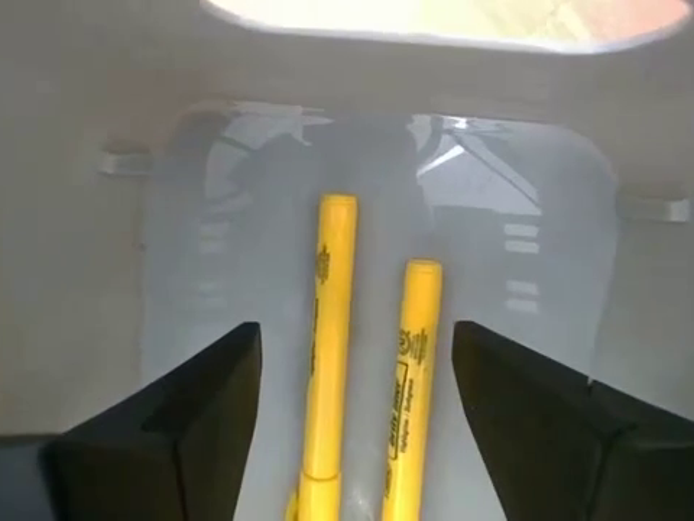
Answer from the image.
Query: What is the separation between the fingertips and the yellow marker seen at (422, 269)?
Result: approx. 2.4 cm
